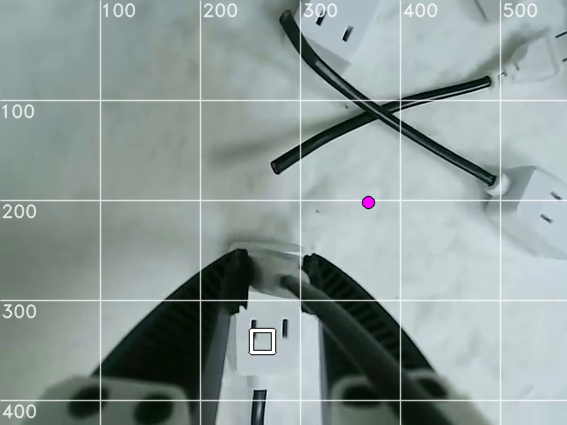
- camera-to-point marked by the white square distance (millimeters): 160
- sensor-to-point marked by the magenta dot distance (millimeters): 184
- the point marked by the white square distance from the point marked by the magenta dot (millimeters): 77
